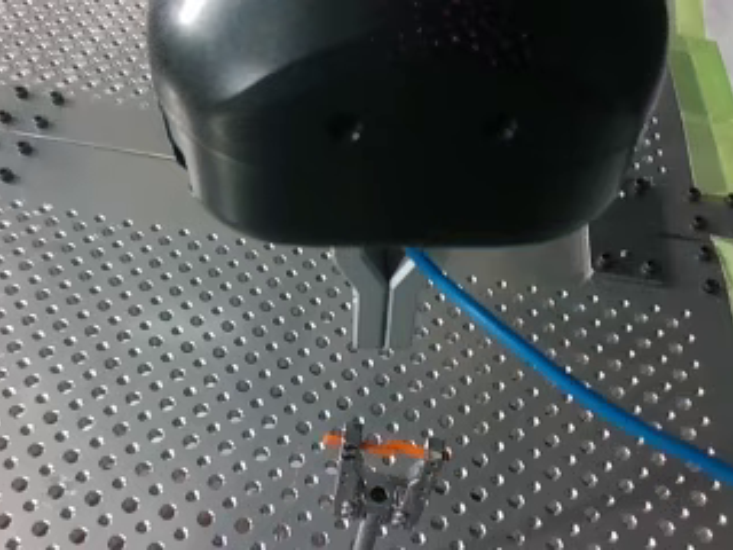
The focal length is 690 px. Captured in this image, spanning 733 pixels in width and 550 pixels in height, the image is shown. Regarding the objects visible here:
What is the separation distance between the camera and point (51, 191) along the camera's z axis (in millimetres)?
489

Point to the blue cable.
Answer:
(582,395)

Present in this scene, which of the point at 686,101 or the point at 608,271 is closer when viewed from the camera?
the point at 608,271

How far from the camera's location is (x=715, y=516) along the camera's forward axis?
0.382m

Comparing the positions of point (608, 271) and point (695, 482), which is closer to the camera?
point (695, 482)

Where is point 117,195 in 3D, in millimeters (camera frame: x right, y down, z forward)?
(-178, -57, 492)

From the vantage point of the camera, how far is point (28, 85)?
55.9cm

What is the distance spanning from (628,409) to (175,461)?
10.38 inches

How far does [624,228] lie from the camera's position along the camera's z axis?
0.509 meters

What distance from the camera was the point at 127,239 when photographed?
467 mm

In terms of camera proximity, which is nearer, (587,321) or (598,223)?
(587,321)

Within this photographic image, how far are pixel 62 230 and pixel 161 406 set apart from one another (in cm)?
15.6

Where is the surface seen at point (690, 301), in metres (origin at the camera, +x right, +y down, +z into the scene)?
(0.215, 0.018, 0.477)

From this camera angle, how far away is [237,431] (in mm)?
386

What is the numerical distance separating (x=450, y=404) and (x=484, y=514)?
0.066 m

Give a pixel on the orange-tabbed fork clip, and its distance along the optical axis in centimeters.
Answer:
(397,448), 21.8 centimeters

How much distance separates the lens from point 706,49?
66.9cm

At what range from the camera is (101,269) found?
1.475ft

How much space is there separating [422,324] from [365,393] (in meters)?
0.063
